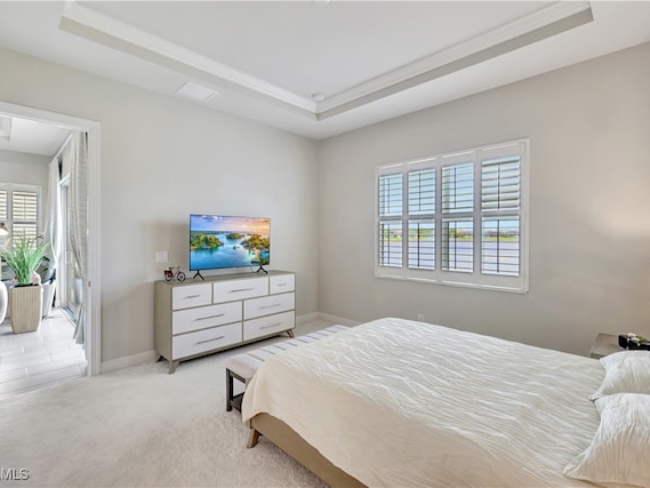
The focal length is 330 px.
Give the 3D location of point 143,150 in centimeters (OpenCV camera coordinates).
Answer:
(-189, -97, 332)

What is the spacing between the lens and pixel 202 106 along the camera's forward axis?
3.77 m

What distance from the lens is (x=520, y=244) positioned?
328 cm

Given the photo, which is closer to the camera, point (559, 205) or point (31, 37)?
point (31, 37)

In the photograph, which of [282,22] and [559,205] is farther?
[559,205]

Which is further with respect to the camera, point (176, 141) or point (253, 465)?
point (176, 141)

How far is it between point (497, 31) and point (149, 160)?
11.3 ft

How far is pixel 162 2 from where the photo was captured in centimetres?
231

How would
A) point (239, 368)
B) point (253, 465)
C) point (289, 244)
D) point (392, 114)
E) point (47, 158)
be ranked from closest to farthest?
1. point (253, 465)
2. point (239, 368)
3. point (392, 114)
4. point (289, 244)
5. point (47, 158)

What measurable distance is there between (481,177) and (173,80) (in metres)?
3.28

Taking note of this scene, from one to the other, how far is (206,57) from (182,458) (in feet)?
10.7

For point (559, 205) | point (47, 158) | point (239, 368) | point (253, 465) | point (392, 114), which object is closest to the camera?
point (253, 465)

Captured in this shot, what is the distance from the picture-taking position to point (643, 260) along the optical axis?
2681mm

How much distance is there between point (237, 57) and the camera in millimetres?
3030

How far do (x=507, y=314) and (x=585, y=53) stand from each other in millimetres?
2401

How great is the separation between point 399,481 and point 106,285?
3080 millimetres

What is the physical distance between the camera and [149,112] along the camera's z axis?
3.35m

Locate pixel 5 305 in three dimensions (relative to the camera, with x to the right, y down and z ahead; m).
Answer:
(-4.13, 0.80, 4.07)

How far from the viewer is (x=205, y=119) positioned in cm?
380

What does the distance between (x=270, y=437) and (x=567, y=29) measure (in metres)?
3.51

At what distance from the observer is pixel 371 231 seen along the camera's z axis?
4507mm

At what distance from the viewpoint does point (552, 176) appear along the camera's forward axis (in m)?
3.08

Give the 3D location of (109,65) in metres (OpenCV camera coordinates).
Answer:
(-1.92, -1.58, 2.83)
